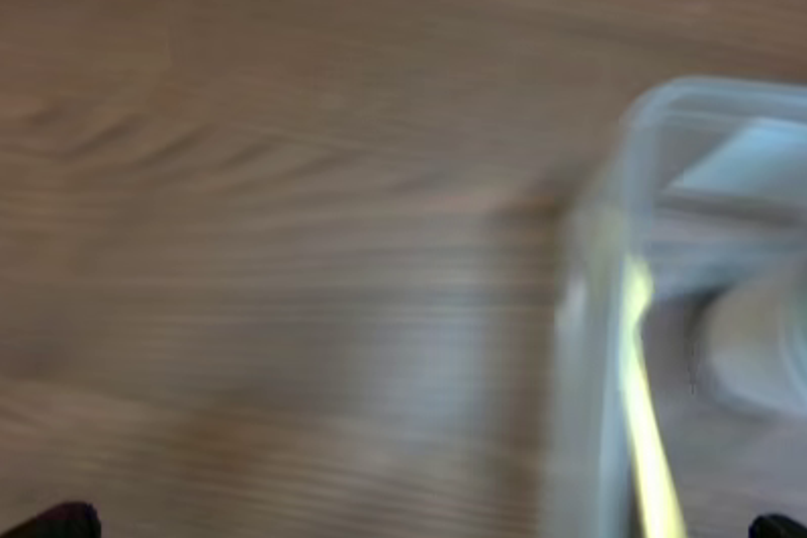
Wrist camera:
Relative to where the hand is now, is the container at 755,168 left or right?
Right, I think.
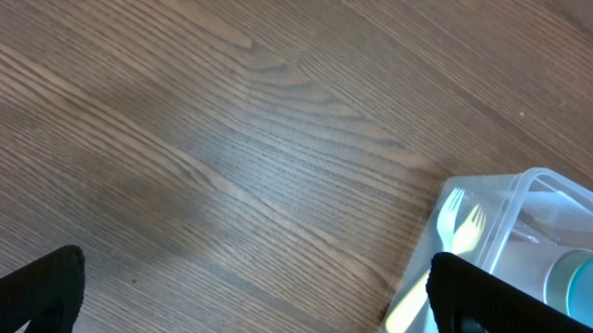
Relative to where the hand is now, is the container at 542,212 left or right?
Right, I think.
